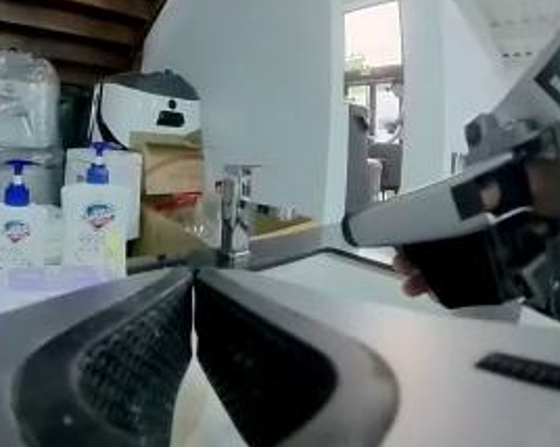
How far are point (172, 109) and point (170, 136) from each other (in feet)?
0.478

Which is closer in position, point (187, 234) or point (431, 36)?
point (187, 234)

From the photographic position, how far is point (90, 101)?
1.367 meters

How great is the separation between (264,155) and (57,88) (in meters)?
1.032

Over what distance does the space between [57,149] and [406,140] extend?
188.1 cm

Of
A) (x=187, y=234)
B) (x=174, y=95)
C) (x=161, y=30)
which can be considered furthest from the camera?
(x=161, y=30)

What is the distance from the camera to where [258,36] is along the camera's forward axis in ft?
4.432

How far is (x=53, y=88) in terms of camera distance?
3.489 feet

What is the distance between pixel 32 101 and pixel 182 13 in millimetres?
1184

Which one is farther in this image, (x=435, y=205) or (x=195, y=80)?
(x=195, y=80)

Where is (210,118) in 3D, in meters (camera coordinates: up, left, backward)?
(0.567, 0.368, -1.633)

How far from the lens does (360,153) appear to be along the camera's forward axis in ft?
6.276

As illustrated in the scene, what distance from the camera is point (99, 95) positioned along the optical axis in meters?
1.318

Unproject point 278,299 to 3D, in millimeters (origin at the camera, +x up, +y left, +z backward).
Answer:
(-22, 0, -97)

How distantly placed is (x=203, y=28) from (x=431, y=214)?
1833 mm

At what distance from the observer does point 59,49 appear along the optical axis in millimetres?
1657

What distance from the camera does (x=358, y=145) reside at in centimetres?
188.1

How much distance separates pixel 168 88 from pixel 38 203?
83.3 centimetres

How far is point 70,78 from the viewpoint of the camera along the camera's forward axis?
1873mm

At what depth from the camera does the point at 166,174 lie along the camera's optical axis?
3.947 feet

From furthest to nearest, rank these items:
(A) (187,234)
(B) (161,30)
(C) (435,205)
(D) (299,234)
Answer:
(B) (161,30)
(A) (187,234)
(D) (299,234)
(C) (435,205)

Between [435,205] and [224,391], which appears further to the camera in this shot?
[435,205]

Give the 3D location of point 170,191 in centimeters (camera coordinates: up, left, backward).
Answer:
(11.7, 43.2, -121.9)
